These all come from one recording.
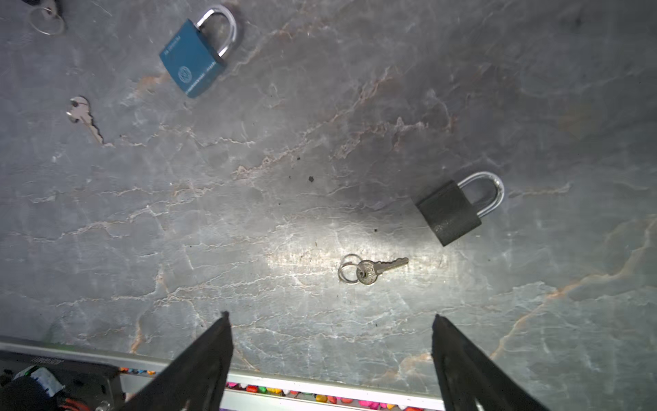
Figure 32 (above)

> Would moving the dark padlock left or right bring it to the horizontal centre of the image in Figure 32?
left
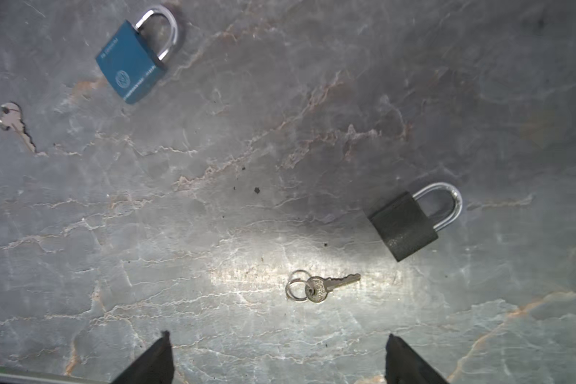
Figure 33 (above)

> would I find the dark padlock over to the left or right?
right
